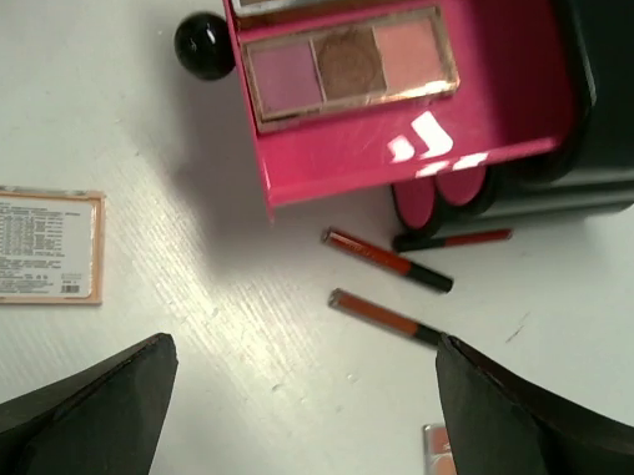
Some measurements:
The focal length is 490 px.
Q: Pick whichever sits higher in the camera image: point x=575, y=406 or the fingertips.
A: The fingertips
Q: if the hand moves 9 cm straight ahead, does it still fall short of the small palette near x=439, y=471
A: No
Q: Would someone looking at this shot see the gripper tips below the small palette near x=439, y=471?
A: No
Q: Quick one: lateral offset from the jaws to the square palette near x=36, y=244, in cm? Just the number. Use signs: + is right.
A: -17.0
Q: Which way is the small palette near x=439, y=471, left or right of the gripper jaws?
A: right
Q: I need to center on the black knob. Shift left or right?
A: left
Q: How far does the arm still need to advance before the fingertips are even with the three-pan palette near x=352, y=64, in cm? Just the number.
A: 16.3
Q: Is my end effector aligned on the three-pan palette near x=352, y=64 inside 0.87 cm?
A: No
